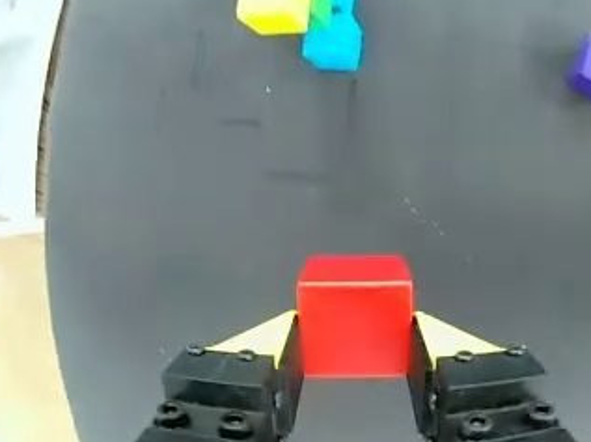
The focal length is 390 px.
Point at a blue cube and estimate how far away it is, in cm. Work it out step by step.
Position in the image: (329, 47)
Edges: (302, 42), (360, 42)
Size in the image = 360 - 302 = 58 px
True size ≈ 3.8 cm
Distance = focal length × true size / size in the image = 390 × 3.8 / 58 = 25.6 cm
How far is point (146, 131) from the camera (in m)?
0.305
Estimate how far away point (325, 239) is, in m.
0.269
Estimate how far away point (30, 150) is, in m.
1.118
